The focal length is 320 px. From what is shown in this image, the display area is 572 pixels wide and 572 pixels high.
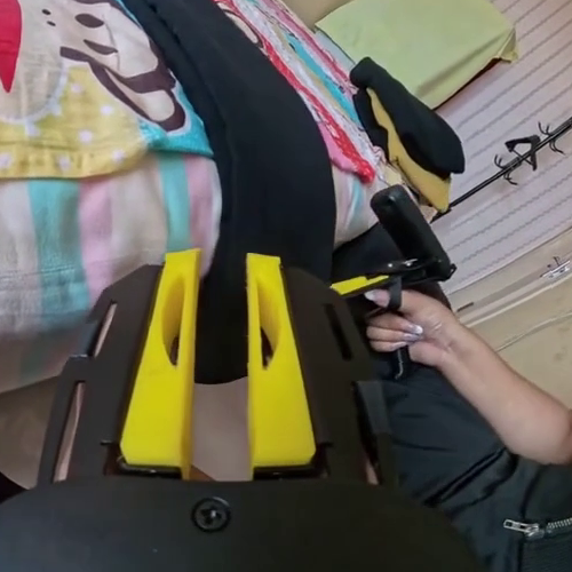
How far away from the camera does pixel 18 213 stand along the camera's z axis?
11.0 cm

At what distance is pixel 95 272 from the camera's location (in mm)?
152

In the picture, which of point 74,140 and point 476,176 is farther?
point 476,176

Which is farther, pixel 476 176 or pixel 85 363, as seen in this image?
pixel 476 176

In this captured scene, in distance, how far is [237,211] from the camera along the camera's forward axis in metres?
0.223

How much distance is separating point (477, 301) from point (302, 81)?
259.4 cm

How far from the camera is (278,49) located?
601 millimetres

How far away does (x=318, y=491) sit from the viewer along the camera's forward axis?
0.054 meters

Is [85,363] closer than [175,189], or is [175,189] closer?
[85,363]

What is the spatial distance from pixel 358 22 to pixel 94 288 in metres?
2.770

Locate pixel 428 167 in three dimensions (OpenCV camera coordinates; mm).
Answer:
(393, -307, 800)

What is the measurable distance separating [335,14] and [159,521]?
9.602 ft

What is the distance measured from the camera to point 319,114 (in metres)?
0.474

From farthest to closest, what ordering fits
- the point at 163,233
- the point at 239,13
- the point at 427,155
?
1. the point at 427,155
2. the point at 239,13
3. the point at 163,233

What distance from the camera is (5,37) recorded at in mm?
100

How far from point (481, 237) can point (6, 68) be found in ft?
9.962

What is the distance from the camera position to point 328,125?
18.81 inches

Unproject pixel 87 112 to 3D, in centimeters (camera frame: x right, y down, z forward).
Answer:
(-10.7, -9.6, 13.8)

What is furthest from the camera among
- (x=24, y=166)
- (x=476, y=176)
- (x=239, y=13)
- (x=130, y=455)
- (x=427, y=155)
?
(x=476, y=176)

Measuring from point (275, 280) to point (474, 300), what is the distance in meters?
2.975

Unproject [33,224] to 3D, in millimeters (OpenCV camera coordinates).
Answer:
(-116, -27, 117)

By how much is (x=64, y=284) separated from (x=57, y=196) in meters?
0.045

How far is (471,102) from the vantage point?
2181 millimetres
